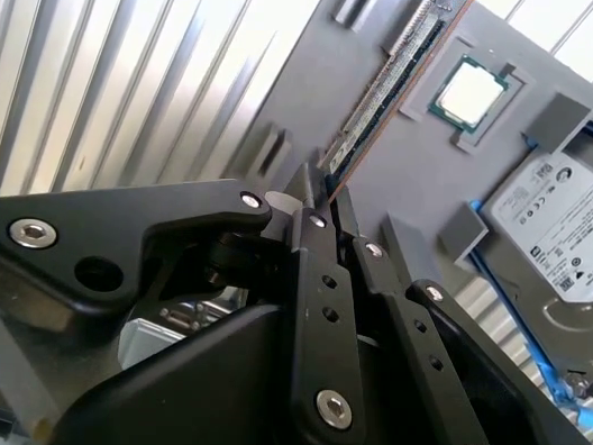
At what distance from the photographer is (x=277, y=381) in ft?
0.228

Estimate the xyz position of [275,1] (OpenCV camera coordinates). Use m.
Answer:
(-0.012, -0.131, 0.258)

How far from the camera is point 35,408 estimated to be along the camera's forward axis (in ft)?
0.204

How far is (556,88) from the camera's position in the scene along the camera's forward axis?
0.921 ft

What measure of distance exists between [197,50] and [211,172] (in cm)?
8.3

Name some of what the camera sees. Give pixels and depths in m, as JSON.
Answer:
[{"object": "ram", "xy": [390, 80], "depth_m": 0.138}, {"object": "grey holder plate", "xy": [412, 181], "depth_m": 0.314}, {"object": "hard drive", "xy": [581, 223], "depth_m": 0.241}, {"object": "slatted metal table", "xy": [110, 53], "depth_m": 0.273}]

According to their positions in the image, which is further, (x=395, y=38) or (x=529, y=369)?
(x=529, y=369)

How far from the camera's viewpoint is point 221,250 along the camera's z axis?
0.103 meters

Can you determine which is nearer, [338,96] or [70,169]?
[338,96]

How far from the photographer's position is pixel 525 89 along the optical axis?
0.270m

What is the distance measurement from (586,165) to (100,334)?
0.275m

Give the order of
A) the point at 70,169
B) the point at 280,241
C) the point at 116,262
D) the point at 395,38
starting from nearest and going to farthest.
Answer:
the point at 116,262 < the point at 280,241 < the point at 395,38 < the point at 70,169

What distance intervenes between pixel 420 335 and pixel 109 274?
59 millimetres

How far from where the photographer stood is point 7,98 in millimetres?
287

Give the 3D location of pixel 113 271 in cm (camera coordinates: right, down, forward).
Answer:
(-2.9, 0.8, 7.0)

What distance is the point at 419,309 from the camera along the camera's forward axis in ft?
0.327

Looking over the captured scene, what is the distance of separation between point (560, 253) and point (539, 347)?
0.174 ft

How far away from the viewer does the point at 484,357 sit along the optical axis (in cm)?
9.9
